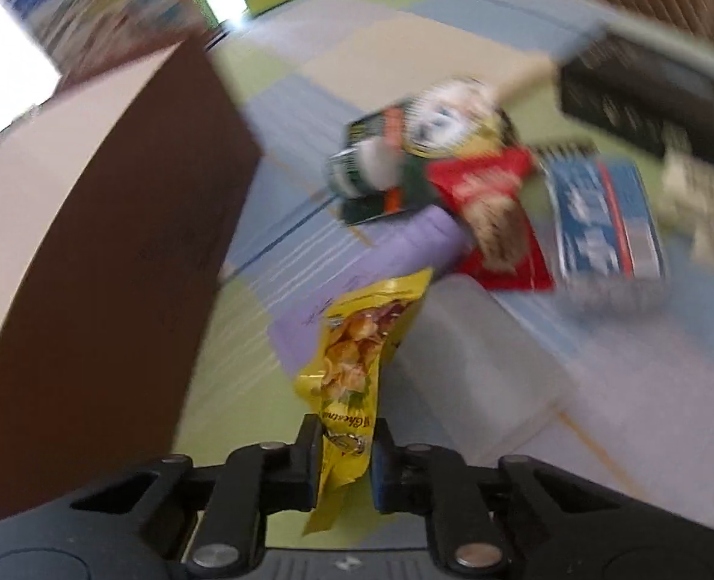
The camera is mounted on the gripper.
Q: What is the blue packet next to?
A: a red packet
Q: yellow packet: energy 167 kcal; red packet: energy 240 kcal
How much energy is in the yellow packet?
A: 167 kcal
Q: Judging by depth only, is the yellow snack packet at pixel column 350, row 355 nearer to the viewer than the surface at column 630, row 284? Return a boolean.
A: true
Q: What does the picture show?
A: A black gripper holds a yellow snack packet above a patterned cloth with several small packets and other items on it.
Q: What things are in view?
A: yellow packet, red packet, blue packet, purple tube-shaped item, brown box, gripper
